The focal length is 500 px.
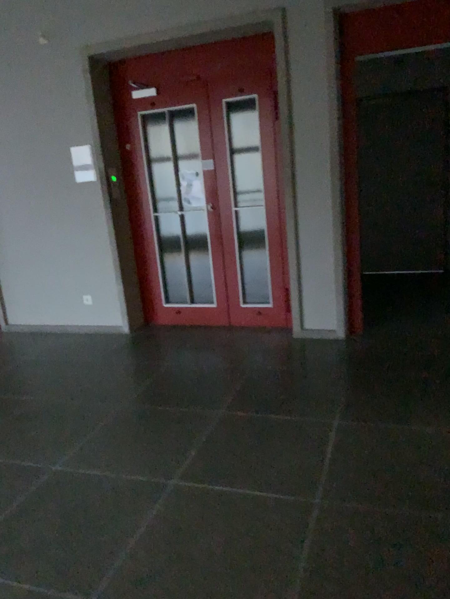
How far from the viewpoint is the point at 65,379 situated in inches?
146

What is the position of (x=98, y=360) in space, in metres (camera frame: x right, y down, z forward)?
(-1.02, 0.55, 4.05)

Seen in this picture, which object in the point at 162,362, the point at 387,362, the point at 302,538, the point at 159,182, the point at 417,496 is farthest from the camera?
the point at 159,182

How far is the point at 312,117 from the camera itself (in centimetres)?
367

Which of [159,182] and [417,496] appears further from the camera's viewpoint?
[159,182]

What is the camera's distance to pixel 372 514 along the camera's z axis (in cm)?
201

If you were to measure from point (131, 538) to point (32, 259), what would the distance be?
11.4 feet

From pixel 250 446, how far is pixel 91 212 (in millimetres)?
2797

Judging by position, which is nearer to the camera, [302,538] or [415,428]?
[302,538]

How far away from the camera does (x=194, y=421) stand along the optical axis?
291 cm

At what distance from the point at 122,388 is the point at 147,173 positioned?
2073 mm

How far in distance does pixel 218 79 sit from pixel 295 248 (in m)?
1.51

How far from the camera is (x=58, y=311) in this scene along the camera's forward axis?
4.93m

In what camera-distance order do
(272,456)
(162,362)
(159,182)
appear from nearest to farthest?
(272,456)
(162,362)
(159,182)

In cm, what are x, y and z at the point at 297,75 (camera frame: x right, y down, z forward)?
(53, -157, 360)

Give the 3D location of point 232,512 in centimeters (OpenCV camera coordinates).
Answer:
(3, 92, 210)

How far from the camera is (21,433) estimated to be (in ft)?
9.72

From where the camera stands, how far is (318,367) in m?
3.50

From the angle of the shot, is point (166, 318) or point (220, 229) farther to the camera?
point (166, 318)

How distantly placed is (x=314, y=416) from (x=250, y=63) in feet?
9.06

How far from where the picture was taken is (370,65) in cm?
378

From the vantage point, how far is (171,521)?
2.07 meters

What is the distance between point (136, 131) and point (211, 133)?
0.73 metres
